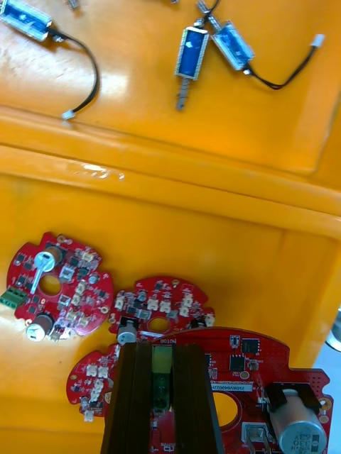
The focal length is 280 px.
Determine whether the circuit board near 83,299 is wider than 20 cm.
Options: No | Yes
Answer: No
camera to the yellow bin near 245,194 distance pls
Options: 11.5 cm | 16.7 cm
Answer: 16.7 cm
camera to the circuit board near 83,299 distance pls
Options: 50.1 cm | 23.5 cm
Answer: 23.5 cm
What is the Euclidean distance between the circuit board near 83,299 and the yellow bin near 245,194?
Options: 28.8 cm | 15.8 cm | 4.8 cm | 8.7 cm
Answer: 15.8 cm
